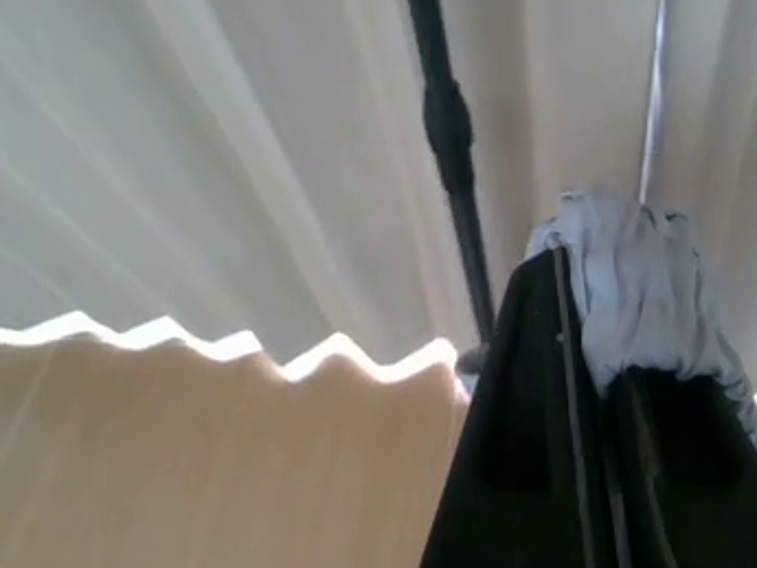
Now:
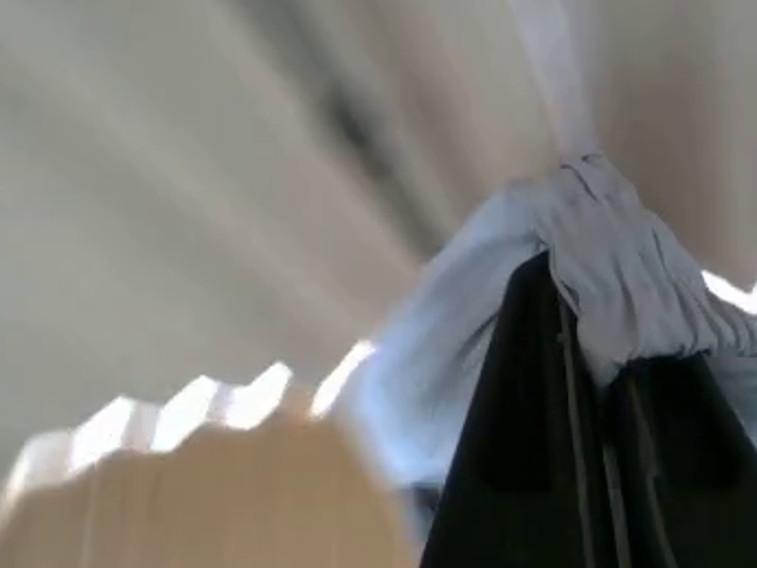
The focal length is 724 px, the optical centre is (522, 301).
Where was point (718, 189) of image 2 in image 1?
[753, 284]
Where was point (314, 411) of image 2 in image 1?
[283, 373]
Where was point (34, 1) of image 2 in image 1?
out of view
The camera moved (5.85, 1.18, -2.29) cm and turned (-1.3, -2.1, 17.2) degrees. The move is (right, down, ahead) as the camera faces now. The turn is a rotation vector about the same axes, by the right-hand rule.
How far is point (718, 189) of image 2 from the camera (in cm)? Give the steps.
Match in image 1: (753, 284)
Lens distortion: small
Without the rotation = (753, 284) rotated by (1.3, 2.1, -17.2) degrees = (765, 195)
Shift in x = 765 - 718 = 47 px
Pixels from centre = 765 - 522 = 243 px
Depth = (focal length × move right - pixels from centre × move ahead) / shift = (724 × 5.85 - 243 × (-2.29)) / 47 = (4235.4 - (-556.47)) / 47 = 4791.87 / 47 = 102.0 cm
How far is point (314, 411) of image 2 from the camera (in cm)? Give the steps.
Match in image 1: (283, 373)
Lens distortion: small
Without the rotation = (283, 373) rotated by (1.3, 2.1, -17.2) degrees = (341, 419)
Shift in x = 341 - 314 = 27 px
Pixels from centre = 341 - 522 = -181 px
Depth = (focal length × move right - pixels from centre × move ahead) / shift = (724 × 5.85 - (-181) × (-2.29)) / 27 = (4235.4 - 414.49) / 27 = 3820.91 / 27 = 141.5 cm
